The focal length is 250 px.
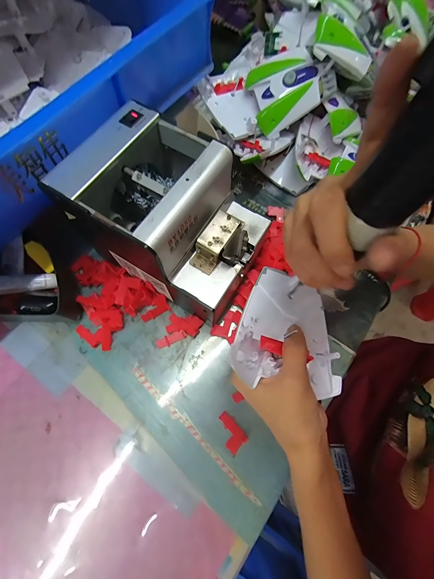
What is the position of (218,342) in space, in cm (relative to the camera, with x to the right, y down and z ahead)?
(0.2, 6.6, 31.3)

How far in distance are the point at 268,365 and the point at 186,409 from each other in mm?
126

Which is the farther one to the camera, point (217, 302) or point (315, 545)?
point (217, 302)

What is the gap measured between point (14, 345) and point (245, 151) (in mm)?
392

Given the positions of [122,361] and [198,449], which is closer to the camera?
[198,449]

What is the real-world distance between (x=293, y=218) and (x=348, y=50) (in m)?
0.29

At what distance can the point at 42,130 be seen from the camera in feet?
0.69

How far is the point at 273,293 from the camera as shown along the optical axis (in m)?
0.23

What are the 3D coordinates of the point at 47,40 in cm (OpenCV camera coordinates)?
(-19.6, -28.8, 28.8)

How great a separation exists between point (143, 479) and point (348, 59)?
0.54 metres

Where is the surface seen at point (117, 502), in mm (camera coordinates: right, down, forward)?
(-102, 218, 256)

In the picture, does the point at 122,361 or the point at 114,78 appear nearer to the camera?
the point at 114,78

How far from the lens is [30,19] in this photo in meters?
0.28

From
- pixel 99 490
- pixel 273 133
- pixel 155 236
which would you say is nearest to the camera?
pixel 155 236

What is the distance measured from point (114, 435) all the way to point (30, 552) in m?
0.12

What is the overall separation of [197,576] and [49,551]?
0.475 ft

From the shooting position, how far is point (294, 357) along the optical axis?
19.6cm

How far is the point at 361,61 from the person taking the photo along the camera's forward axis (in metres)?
0.32

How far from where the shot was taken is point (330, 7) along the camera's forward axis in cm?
31.2

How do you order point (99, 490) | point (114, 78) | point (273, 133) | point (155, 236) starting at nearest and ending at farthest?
point (155, 236) → point (114, 78) → point (99, 490) → point (273, 133)

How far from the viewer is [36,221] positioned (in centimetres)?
29.2

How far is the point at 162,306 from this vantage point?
31.5 centimetres

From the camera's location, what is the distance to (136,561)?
9.42 inches
